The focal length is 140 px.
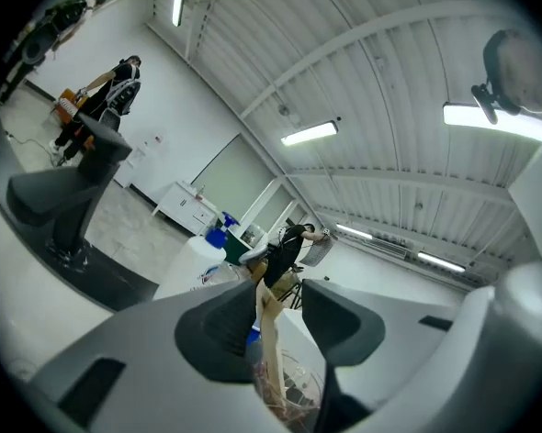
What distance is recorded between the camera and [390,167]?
1.601 meters

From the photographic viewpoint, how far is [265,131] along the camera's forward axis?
2.853 metres

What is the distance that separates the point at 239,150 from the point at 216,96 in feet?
4.446

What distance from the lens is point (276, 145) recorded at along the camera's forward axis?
3062 mm

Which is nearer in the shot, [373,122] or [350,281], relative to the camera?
[373,122]

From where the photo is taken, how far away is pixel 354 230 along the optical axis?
3.386 metres

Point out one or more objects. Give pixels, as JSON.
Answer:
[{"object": "wooden toothbrush", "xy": [269, 336]}]

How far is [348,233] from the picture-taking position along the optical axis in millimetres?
4167

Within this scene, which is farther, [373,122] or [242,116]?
[242,116]

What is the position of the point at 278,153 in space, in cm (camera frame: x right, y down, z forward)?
(18.4, -158.1, 328.5)

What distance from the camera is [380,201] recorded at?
230.9cm

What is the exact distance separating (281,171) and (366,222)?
2.641 meters

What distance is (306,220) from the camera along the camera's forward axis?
466.2 cm

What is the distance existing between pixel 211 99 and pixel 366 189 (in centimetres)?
376.0

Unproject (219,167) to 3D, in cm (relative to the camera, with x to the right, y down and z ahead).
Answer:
(-118.9, -111.5, 297.5)

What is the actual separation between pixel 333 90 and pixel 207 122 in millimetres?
2496

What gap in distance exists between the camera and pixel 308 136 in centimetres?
184.9
